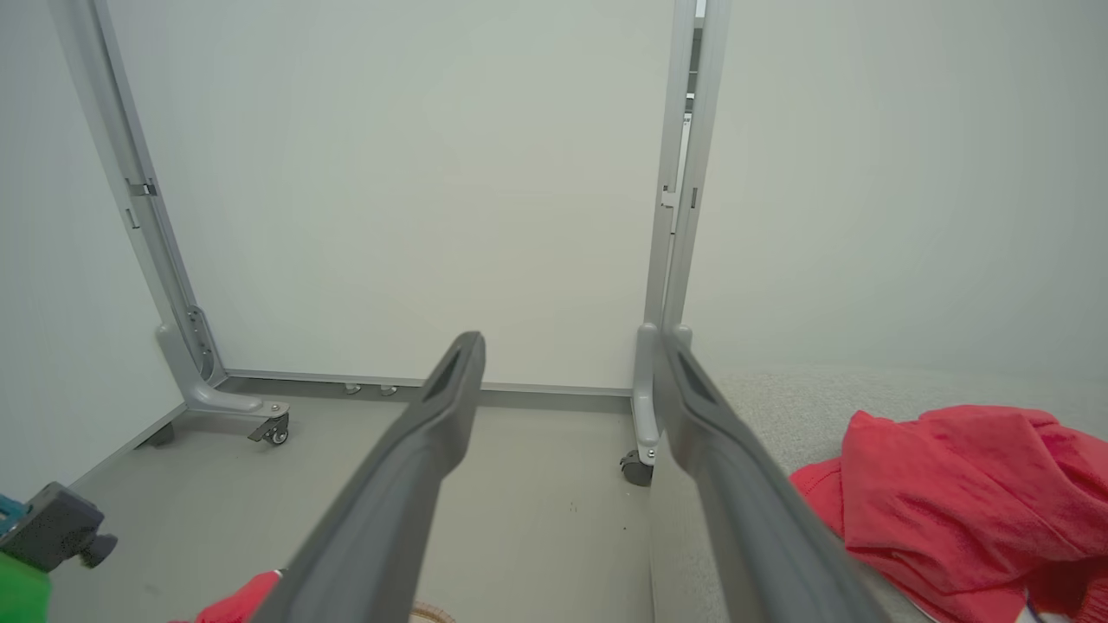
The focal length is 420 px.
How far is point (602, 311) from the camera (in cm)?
83.0
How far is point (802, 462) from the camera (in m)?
0.34
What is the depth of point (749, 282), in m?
0.78
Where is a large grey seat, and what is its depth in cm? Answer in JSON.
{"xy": [794, 403], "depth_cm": 40.7}
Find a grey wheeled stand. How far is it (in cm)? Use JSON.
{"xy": [209, 401], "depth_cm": 81.7}
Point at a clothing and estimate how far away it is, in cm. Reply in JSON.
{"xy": [959, 496], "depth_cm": 21.3}
